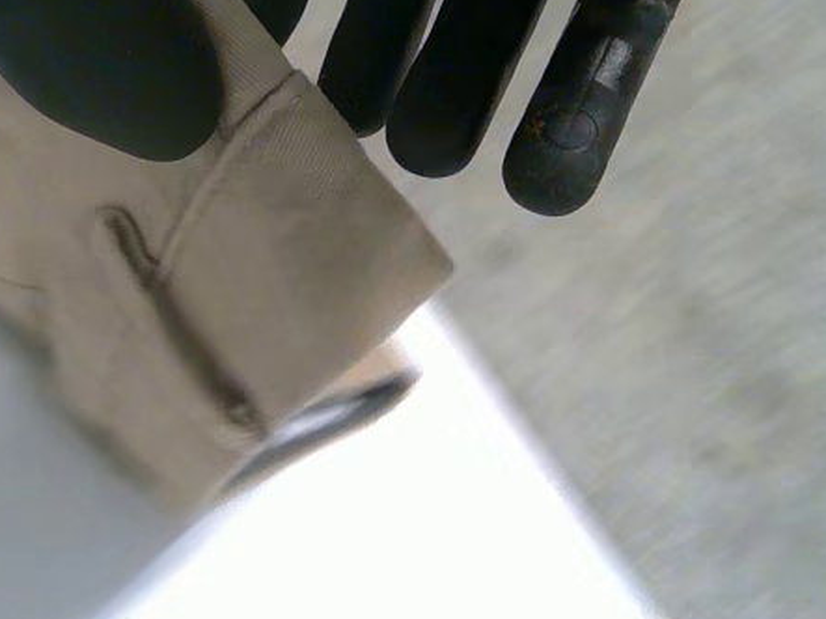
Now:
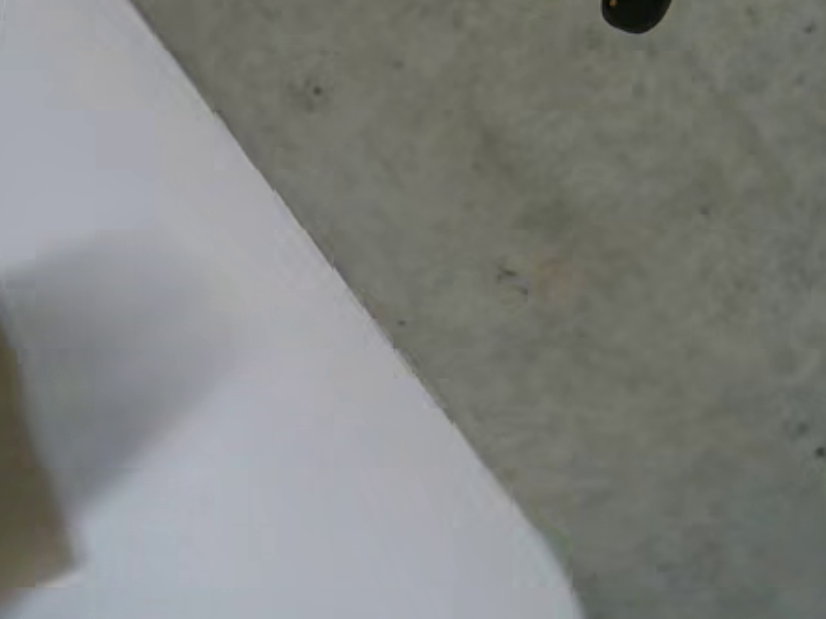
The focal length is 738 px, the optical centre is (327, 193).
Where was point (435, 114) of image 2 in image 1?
[630, 280]
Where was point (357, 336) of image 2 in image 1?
[550, 508]
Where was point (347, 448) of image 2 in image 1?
out of view
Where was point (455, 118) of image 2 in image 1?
[652, 285]
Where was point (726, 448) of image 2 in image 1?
out of view
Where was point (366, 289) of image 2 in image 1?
[556, 456]
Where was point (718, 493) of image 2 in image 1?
out of view
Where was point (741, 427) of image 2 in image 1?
out of view
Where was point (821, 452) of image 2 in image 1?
out of view
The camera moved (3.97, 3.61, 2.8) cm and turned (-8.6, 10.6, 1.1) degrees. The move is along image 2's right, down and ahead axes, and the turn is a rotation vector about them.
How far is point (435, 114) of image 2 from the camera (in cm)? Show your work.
Match in image 1: (630, 280)
Lens distortion: small
With the camera's turn undone = (630, 280) rotated by (8.6, -10.6, -1.1) degrees = (479, 163)
Parallax in y = 163 − 114 = 49 px
Pixels from centre = 163 − 193 = -30 px
Depth = (focal length × move down − pixels from centre × move ahead) ÷ parallax = (738 × 3.61 − (-30) × 2.8) ÷ 49 = (2664.18 − (-84)) ÷ 49 = 2748.18 ÷ 49 = 56.1 cm
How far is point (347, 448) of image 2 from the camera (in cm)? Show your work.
Match in image 1: out of view, so can't triangulate
Depth by eye ≈ 45.1 cm
